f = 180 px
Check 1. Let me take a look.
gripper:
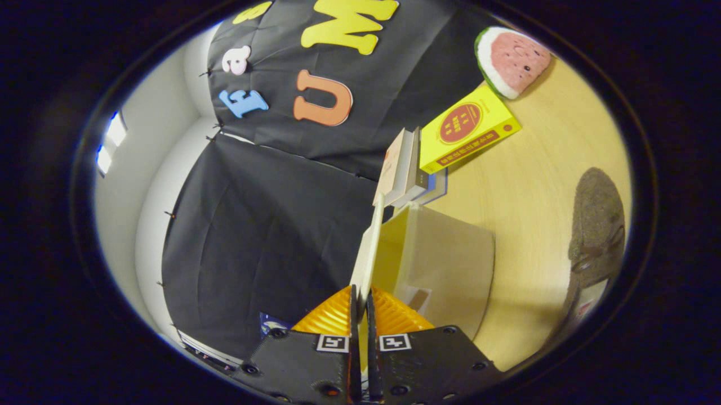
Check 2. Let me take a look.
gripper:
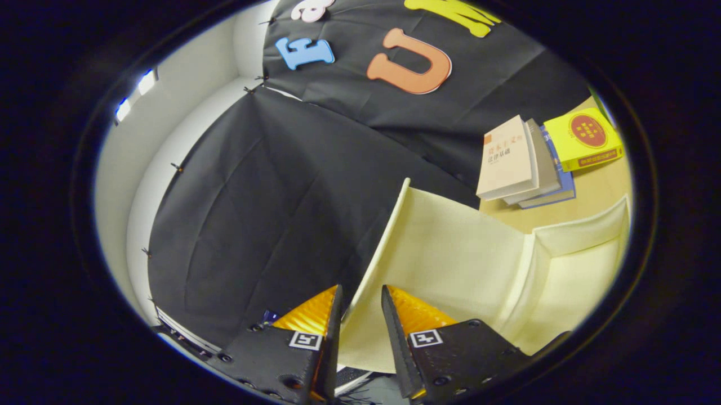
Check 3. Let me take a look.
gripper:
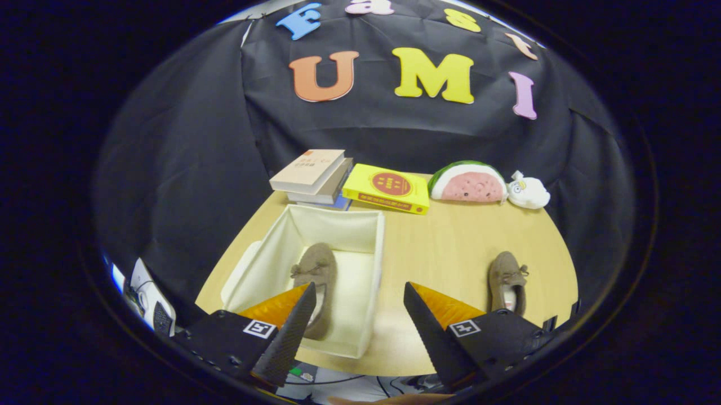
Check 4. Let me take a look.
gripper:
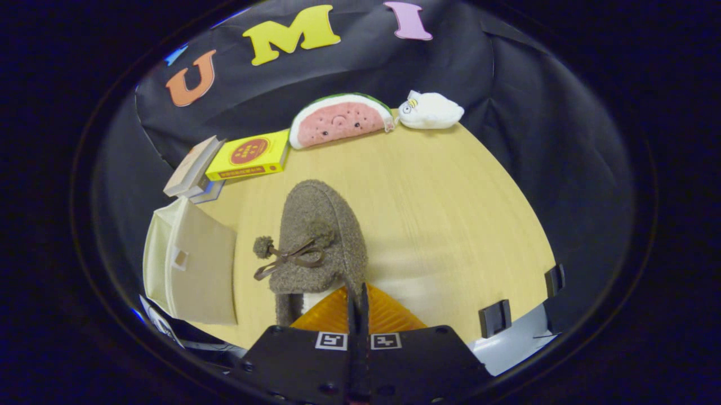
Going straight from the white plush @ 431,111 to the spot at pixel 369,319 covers 53.7 centimeters.
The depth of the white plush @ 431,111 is 41.8 centimeters.
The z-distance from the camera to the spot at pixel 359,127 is 46.2 centimeters.
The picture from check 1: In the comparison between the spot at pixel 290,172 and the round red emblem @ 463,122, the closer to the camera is the round red emblem @ 463,122.
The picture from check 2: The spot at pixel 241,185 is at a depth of 73.6 centimeters.
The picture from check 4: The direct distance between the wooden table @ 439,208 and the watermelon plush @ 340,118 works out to 35.7 centimeters.
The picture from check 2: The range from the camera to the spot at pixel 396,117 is 74.4 centimeters.
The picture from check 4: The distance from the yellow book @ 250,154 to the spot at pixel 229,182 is 13.4 centimeters.
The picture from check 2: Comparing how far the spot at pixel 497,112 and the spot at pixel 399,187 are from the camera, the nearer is the spot at pixel 497,112.
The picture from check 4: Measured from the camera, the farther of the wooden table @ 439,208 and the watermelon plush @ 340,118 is the watermelon plush.
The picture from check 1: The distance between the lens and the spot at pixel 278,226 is 100.9 centimeters.
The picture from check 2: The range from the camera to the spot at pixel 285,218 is 78.7 centimeters.
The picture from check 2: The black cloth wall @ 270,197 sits 78.0 centimeters from the camera.
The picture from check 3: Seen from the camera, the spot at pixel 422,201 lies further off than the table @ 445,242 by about 8.8 centimeters.
